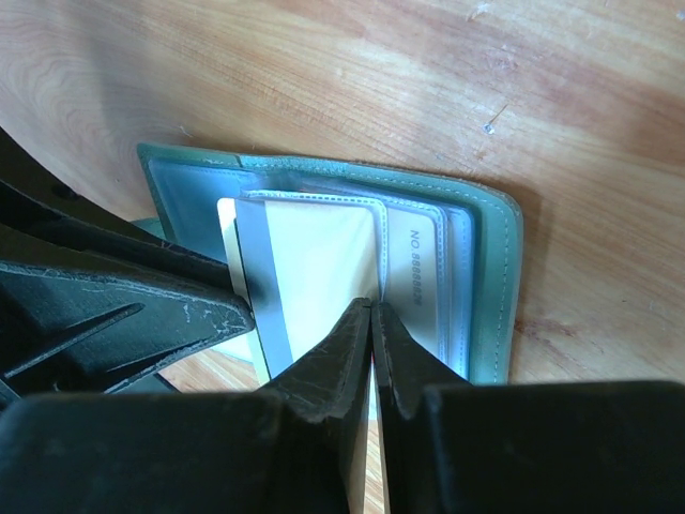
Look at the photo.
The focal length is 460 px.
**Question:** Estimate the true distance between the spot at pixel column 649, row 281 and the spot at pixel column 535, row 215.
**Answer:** Roughly 3.1 cm.

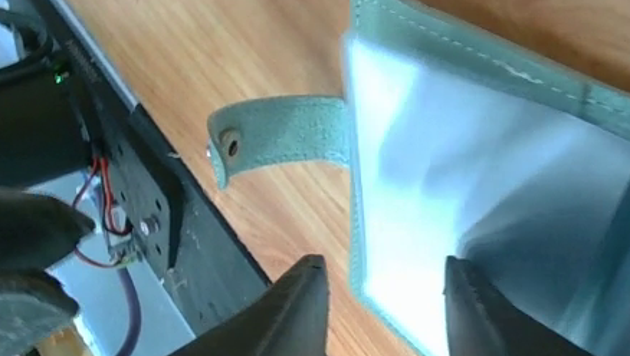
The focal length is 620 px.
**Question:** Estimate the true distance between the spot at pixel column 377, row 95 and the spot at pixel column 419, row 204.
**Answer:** Roughly 2.7 cm.

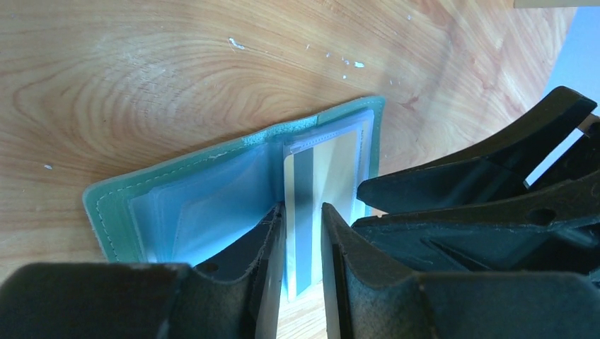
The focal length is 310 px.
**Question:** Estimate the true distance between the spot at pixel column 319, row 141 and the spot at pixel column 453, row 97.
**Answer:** Roughly 18.6 cm.

